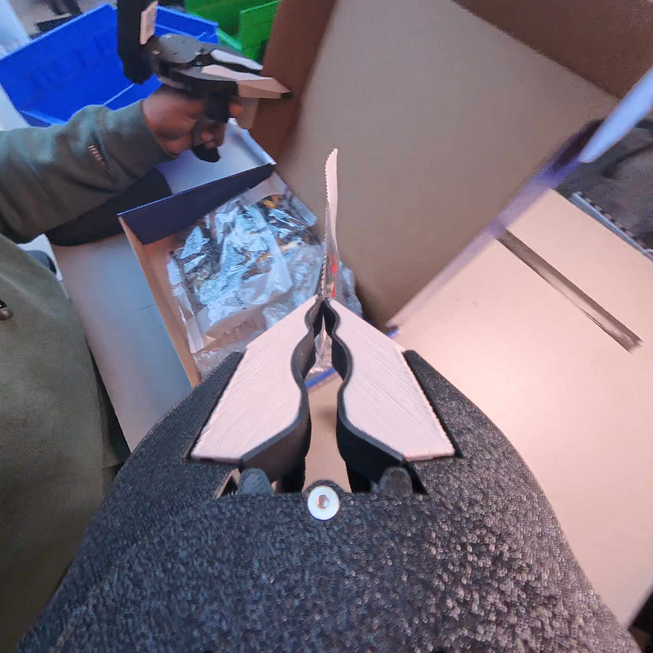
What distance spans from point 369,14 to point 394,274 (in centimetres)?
25.0

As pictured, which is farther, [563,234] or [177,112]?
[563,234]

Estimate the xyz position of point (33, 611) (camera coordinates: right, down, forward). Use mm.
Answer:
(-250, 244, 235)

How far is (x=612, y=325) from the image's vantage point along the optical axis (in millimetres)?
386

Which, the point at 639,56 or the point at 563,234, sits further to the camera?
the point at 563,234

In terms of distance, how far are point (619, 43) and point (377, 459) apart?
0.773 feet

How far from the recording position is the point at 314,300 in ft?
0.42

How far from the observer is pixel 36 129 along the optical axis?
1.149ft

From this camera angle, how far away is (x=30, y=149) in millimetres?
343

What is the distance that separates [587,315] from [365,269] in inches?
13.25

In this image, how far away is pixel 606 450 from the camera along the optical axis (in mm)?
318

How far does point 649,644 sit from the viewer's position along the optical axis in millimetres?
244

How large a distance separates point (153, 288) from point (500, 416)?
0.45 metres

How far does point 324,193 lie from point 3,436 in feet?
1.25

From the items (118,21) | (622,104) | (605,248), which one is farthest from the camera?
(605,248)

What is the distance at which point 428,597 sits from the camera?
41 mm

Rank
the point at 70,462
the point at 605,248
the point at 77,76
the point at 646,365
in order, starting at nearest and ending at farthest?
the point at 70,462 → the point at 646,365 → the point at 605,248 → the point at 77,76

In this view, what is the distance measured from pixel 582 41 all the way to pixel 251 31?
2.084 feet

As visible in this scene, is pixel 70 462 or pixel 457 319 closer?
pixel 70 462

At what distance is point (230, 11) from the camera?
2.106ft

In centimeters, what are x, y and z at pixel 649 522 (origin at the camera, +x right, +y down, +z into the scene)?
(34.2, 20.7, 29.0)

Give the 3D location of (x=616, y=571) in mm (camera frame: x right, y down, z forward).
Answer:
(288, 243, 272)

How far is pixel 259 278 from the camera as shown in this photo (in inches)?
13.30
